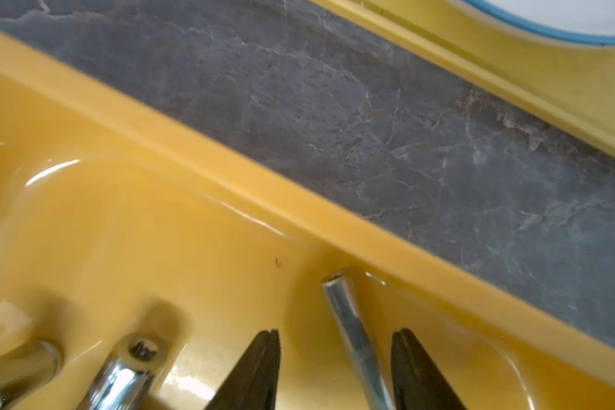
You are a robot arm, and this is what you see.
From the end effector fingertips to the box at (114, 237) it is 3.5in.
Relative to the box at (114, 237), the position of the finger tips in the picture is lower.
